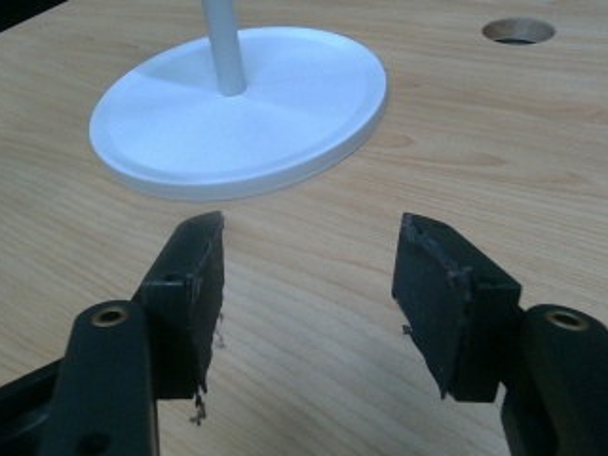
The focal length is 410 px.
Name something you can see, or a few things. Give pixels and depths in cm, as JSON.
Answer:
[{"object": "thin pole", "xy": [223, 48], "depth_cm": 26.4}]

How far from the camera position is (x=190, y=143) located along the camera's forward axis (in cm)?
25.4

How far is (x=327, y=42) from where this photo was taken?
328 millimetres

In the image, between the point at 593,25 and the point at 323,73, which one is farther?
the point at 593,25

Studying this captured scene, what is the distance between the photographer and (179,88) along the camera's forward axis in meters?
0.305

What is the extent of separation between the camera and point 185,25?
421 mm

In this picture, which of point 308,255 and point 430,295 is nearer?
point 430,295

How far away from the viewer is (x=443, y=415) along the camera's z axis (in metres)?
0.144

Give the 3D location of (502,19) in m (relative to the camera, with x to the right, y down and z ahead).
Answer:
(0.161, -0.169, 0.348)

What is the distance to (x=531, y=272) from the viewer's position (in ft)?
0.592

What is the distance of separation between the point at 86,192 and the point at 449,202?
0.686 feet

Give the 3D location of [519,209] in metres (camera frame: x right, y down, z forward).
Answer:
(0.102, -0.009, 0.205)

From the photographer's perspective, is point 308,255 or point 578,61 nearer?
point 308,255

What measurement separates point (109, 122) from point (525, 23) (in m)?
0.330

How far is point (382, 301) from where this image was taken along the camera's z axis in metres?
0.177

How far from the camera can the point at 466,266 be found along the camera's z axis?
0.259 ft

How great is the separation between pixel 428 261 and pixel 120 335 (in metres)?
0.061

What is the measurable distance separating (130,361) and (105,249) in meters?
0.173
